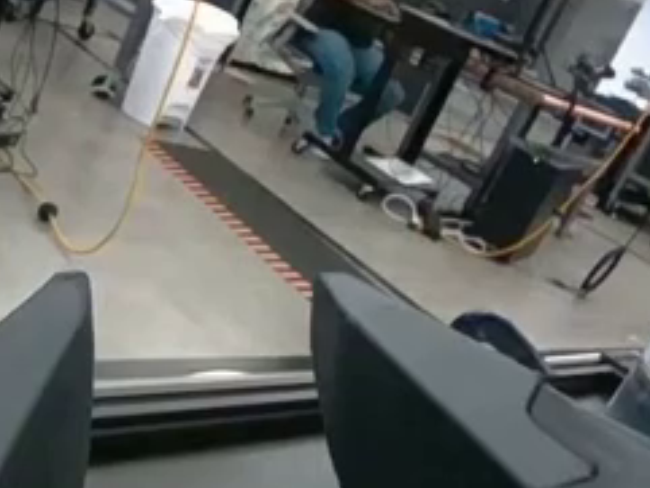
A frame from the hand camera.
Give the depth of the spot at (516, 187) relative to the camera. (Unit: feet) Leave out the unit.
15.6
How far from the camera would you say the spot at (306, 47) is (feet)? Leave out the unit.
15.9
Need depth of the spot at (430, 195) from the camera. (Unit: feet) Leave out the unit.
16.1
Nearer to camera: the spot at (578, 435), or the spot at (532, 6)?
spot at (578, 435)
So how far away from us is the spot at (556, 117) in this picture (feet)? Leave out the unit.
17.6
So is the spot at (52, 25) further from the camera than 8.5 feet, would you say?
Yep.
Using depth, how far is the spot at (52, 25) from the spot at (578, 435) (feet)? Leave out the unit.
17.2
